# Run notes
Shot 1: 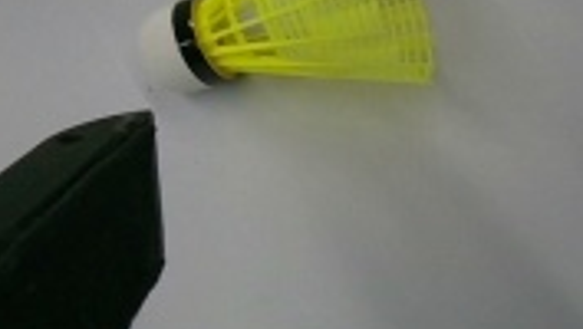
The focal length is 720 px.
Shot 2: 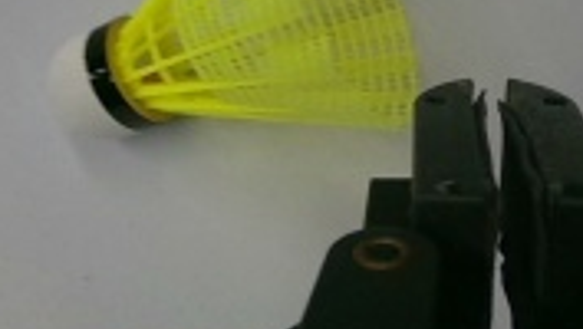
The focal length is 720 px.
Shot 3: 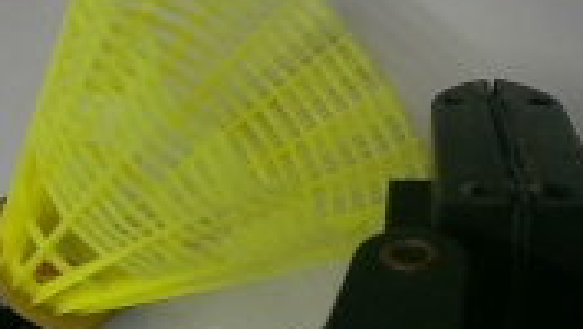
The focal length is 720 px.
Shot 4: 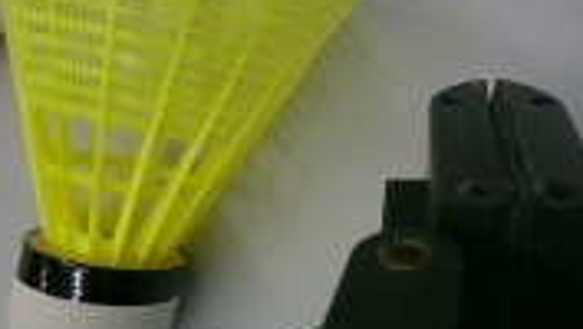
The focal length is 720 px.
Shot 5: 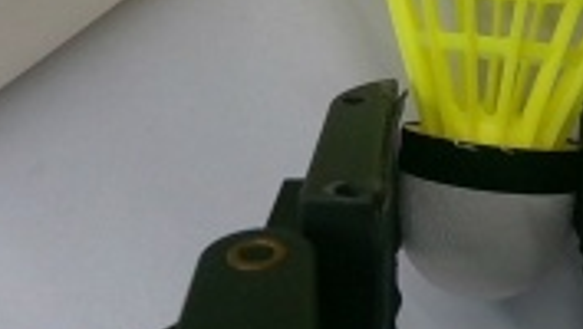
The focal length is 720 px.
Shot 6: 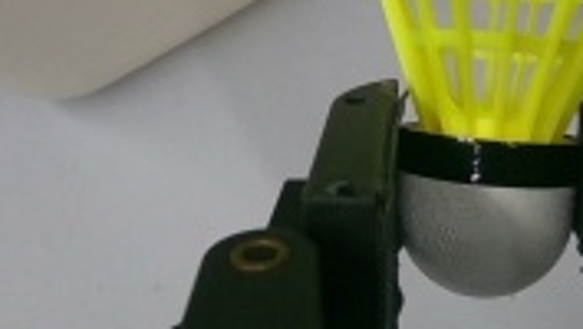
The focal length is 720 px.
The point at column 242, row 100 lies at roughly 238 mm from the camera.
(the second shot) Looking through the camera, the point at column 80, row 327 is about 174 mm away.
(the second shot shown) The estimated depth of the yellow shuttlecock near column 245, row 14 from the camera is 134 mm.
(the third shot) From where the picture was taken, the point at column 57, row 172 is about 107 mm away.
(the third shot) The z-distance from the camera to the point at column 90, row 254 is 116 mm.
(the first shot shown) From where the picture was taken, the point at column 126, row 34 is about 240 mm away.
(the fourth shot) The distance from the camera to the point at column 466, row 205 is 74 mm.
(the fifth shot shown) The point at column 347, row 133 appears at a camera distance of 87 mm.
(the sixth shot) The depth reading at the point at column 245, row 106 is 237 mm.
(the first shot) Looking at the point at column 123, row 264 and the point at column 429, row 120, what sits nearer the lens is the point at column 123, row 264.
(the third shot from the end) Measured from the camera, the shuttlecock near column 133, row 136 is 131 mm away.
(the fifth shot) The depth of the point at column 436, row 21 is 82 mm.
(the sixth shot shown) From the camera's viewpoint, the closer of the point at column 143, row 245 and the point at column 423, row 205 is the point at column 423, row 205.
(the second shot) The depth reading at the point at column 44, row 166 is 192 mm.
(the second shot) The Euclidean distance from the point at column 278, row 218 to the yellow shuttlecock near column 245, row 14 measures 54 mm.
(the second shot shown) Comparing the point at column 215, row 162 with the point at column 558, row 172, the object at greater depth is the point at column 215, row 162.
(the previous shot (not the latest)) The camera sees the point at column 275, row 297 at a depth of 65 mm.
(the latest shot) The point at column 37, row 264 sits 242 mm from the camera.
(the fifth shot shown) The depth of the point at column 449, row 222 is 89 mm.
